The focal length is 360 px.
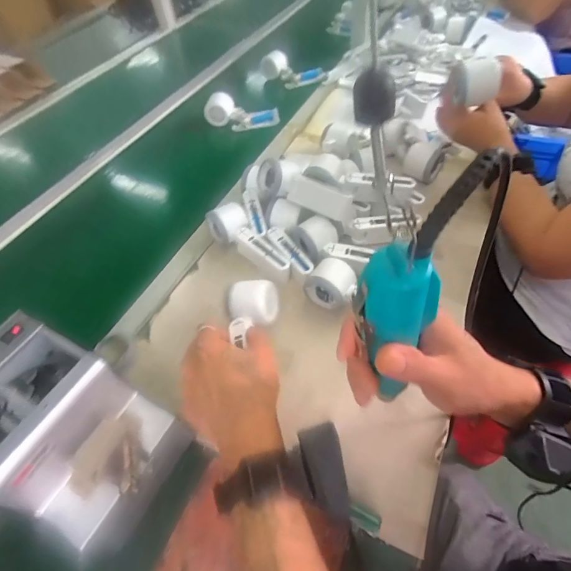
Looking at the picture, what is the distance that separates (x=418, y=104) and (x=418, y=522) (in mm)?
749

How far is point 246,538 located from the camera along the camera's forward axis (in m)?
0.253

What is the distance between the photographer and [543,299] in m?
0.615

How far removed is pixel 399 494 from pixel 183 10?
5.189ft

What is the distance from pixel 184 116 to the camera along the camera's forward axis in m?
1.063

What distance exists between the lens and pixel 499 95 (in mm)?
574

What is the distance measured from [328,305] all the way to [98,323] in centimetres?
66.5

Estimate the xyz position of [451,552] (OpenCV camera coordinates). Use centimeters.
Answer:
(20.2, 32.4, 44.1)

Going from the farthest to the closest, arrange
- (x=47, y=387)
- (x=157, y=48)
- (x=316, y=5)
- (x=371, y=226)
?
(x=157, y=48), (x=316, y=5), (x=371, y=226), (x=47, y=387)

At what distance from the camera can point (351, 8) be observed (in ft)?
3.457

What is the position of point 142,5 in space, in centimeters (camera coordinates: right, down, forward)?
(-50.7, -98.8, 128.1)

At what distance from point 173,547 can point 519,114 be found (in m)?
0.815

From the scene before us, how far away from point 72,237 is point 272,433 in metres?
0.733

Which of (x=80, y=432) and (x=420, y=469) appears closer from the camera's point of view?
(x=80, y=432)

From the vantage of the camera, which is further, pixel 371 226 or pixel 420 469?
pixel 371 226

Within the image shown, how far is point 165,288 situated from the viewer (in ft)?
1.831

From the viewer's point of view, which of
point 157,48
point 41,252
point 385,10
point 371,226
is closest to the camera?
point 371,226

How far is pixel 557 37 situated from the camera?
3.579 ft

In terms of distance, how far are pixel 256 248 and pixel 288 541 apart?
0.360 metres

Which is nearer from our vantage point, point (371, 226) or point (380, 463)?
point (380, 463)

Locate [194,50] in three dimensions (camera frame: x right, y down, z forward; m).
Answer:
(-0.333, -0.860, 1.325)

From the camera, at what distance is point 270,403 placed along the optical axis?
1.028ft

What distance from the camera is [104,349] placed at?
45.2 cm
